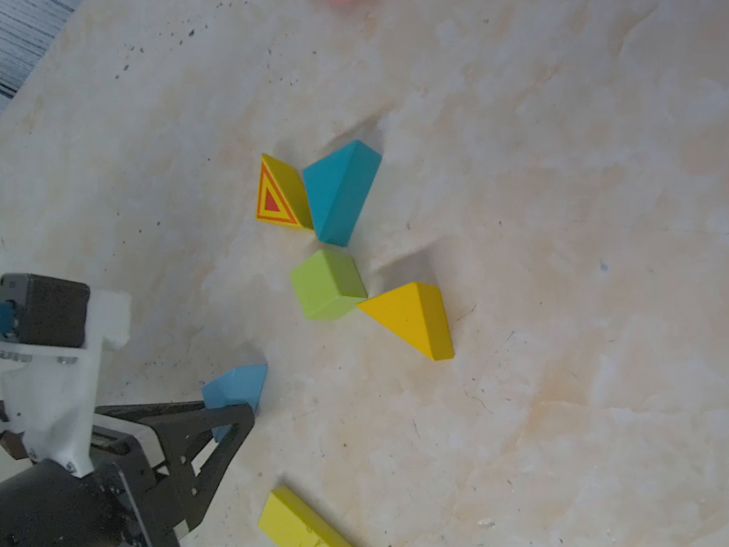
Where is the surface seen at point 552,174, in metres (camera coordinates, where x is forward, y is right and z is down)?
(0.235, 0.100, -0.048)

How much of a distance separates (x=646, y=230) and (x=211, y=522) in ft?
1.20

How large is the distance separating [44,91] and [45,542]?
1.401 ft

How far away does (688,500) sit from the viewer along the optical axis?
0.18 meters

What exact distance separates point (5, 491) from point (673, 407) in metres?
0.32

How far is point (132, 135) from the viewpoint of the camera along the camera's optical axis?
17.49 inches

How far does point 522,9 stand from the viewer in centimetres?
25.3

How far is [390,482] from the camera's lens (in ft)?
0.91

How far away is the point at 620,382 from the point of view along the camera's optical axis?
0.21 m

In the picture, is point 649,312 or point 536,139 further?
point 536,139

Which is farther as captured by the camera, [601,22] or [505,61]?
[505,61]

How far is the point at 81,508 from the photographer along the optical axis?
23.8 cm

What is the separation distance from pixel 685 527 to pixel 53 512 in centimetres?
30.2

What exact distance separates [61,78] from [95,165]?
91 mm

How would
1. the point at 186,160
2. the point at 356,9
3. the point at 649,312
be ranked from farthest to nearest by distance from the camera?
the point at 186,160, the point at 356,9, the point at 649,312

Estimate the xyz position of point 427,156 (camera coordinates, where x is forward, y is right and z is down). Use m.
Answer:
(0.280, 0.040, -0.063)

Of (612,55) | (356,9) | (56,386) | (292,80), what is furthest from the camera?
(292,80)

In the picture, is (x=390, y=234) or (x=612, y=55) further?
(x=390, y=234)

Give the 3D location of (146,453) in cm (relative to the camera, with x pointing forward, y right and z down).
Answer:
(27.1, -11.9, 9.5)

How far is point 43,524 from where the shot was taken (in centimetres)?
22.7

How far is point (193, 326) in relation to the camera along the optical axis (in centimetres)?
39.1

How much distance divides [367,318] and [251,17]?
220 mm

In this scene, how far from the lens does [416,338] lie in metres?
0.24
